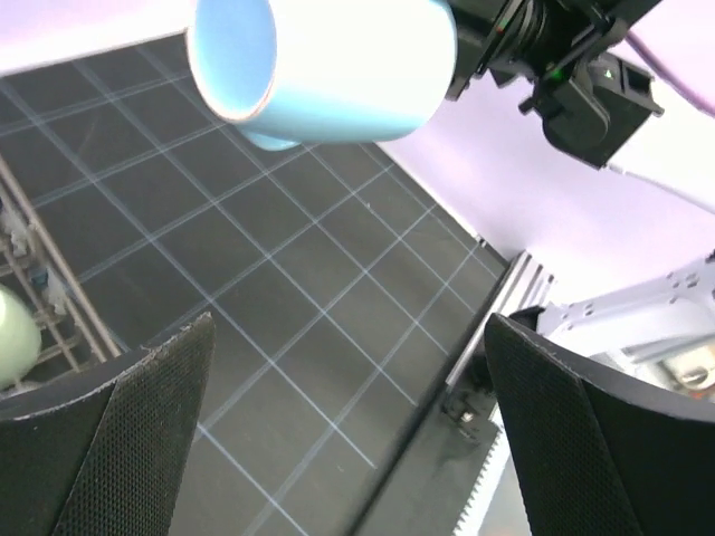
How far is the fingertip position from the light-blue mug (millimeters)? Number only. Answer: 90
